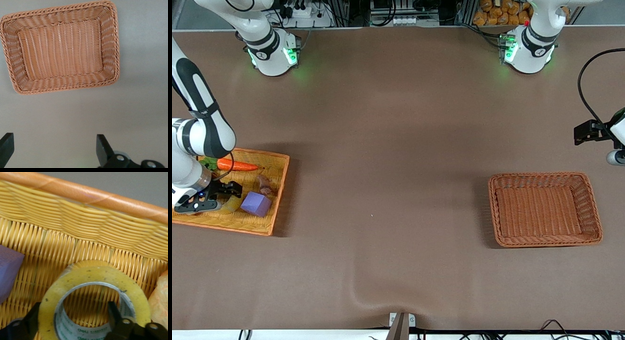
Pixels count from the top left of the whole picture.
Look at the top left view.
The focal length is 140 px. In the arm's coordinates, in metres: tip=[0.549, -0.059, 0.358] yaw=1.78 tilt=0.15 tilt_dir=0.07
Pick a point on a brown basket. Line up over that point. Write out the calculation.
Brown basket: at (108, 43)
Going straight down, the gripper lands at: (63, 84)
Gap right in the picture ≈ 0.147 m
Gap up in the picture ≈ 0.129 m
Picture right, in the arm's axes = (cos(yaw), sin(yaw)) = (cos(1.78), sin(1.78)) = (-0.208, 0.978)
Picture up, in the arm's axes = (-sin(yaw), cos(yaw)) = (-0.978, -0.208)
Move = gap right * picture right + gap up * picture up = 0.147 * (-0.208, 0.978) + 0.129 * (-0.978, -0.208) = (-0.157, 0.117) m
Target = tip + move = (0.549, -0.059) + (-0.157, 0.117) = (0.392, 0.058) m
Distance to move = sqrt((-0.157)^2 + 0.117^2) = 0.196 m
Lined up already (within 0.02 m)? 0.196 >= 0.02, so no
